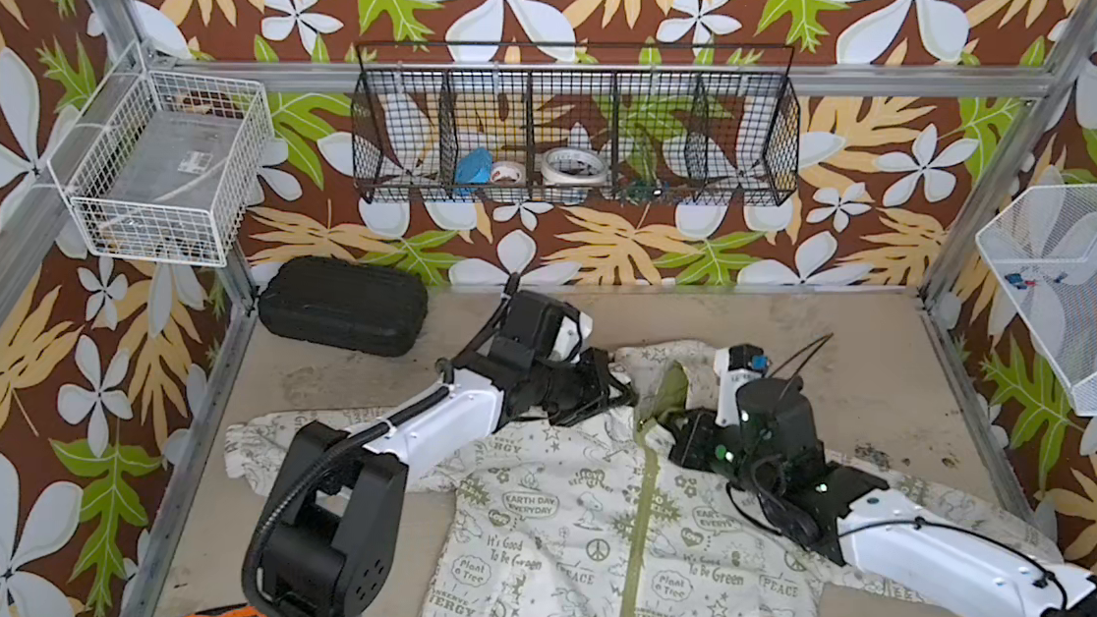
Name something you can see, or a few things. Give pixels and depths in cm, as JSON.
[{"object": "white wire basket", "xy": [168, 165], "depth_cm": 88.0}, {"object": "black zippered case", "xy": [375, 310], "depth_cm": 113.5}, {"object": "white tape roll", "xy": [559, 165], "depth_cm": 100.1}, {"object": "black wire basket", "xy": [720, 124], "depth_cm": 99.4}, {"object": "blue object in basket", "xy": [474, 167], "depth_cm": 94.6}]
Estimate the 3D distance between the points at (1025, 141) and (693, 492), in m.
0.683
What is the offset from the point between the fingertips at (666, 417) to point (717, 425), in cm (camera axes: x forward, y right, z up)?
-9.5, 3.9, -0.2
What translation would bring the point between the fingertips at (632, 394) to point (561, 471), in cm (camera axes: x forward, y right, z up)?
6.7, -9.0, -10.9
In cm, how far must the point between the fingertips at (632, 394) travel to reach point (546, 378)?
16.1
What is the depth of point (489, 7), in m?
0.896
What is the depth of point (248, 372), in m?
1.132
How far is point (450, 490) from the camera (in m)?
0.966
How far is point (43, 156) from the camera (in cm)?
76.9
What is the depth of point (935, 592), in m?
0.548
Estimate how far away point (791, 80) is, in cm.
91.9
